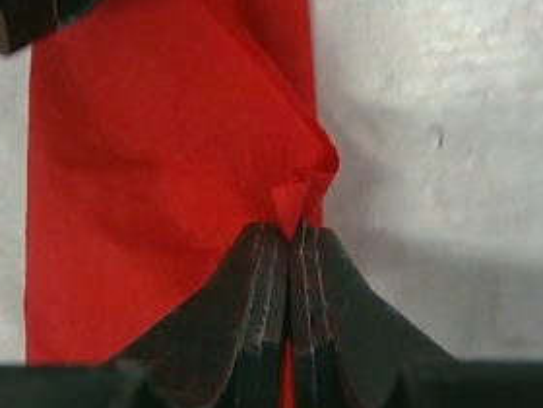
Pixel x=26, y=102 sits 8.1 in from the camera.
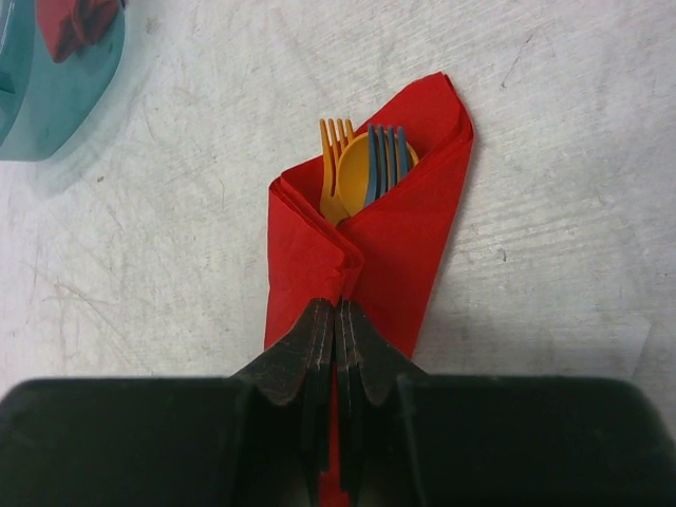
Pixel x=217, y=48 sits 10.5 in from the camera.
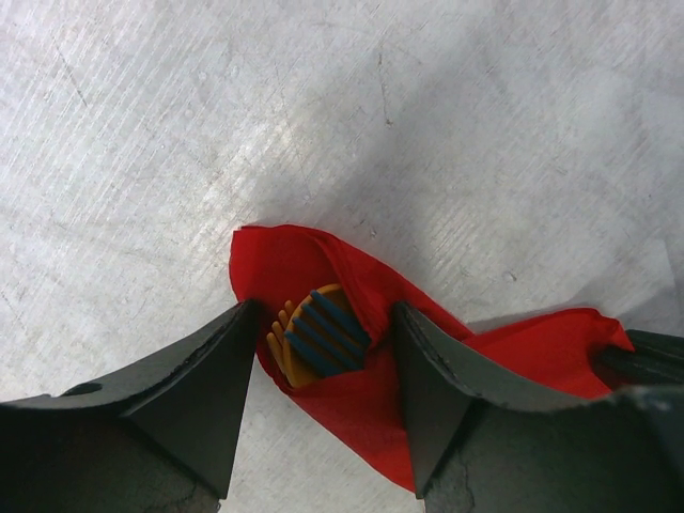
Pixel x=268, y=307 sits 5.8 in from the camera.
